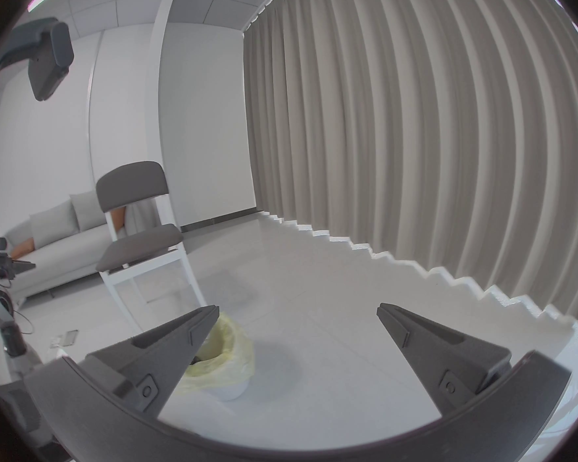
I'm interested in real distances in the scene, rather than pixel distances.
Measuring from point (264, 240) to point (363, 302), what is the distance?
98.9 centimetres

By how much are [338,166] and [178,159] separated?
1.851 metres

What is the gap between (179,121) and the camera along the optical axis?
1.633 meters

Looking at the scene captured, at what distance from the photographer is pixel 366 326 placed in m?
0.589

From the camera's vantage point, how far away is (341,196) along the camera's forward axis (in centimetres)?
130.9

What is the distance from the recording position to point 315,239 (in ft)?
4.360

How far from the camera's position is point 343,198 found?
4.294 ft

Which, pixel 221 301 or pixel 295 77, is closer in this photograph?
pixel 221 301

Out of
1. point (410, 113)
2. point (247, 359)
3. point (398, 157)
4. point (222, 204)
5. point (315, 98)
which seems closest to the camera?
point (247, 359)

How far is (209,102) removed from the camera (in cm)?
175.1

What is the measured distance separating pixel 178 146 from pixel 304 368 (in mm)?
2386

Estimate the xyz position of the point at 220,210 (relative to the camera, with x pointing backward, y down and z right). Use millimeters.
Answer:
(-2200, -270, -917)

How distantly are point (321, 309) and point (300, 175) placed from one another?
1.281 meters

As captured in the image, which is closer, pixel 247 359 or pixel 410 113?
pixel 247 359

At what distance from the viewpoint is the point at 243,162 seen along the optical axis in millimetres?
2229

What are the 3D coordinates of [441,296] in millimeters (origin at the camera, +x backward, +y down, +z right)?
(-574, 303, 682)

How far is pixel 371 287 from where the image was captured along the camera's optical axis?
2.497 ft

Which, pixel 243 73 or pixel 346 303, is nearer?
pixel 346 303

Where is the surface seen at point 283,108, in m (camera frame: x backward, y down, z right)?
(-1.515, -1.253, -0.065)

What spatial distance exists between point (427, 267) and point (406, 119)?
806 millimetres

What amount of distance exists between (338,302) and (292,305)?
0.711 feet

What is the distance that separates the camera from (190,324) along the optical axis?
6.8cm

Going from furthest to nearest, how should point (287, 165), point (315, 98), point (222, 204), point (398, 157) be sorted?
point (222, 204) > point (287, 165) > point (315, 98) > point (398, 157)
